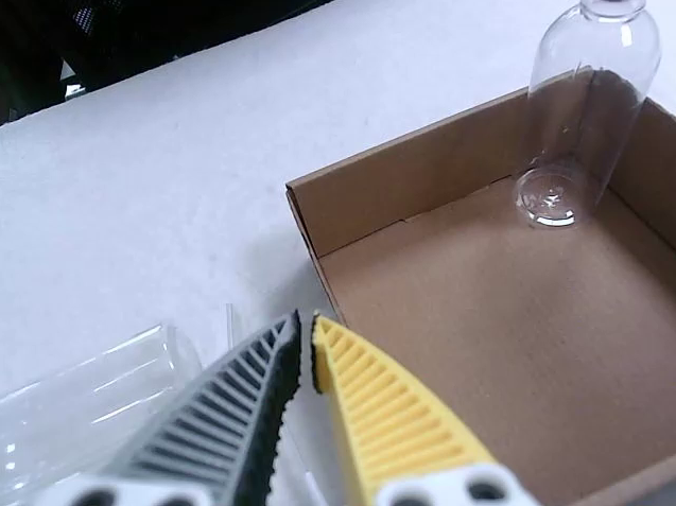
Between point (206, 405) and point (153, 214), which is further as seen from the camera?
point (153, 214)

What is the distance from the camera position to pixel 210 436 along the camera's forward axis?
0.090m

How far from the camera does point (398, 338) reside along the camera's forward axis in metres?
0.239

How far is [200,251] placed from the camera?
0.297 meters

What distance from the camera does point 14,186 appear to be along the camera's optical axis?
0.352m

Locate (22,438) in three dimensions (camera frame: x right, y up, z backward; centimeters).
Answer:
(-16.5, -9.7, -25.0)

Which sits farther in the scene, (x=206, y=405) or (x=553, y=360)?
(x=553, y=360)

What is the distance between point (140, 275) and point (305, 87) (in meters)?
0.187

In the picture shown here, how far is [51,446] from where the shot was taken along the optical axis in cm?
24.6

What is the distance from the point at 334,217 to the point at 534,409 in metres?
0.130

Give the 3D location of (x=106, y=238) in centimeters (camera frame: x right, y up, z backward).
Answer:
(-15.0, 1.0, -31.1)

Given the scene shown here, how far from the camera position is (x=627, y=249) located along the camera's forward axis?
255mm

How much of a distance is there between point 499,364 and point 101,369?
8.20 inches

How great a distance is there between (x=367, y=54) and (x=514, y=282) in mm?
225

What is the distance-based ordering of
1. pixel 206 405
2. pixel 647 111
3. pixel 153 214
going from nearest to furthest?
pixel 206 405 → pixel 647 111 → pixel 153 214

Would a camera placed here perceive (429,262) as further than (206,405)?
Yes

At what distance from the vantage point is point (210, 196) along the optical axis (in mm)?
320

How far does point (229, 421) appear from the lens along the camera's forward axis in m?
0.094

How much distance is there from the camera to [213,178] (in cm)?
32.9

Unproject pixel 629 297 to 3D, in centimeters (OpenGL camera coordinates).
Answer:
(14.4, -2.2, -24.3)

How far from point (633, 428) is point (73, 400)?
0.271 metres

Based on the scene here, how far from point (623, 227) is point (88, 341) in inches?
11.85

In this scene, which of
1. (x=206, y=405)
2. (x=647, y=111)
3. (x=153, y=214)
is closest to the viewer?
(x=206, y=405)
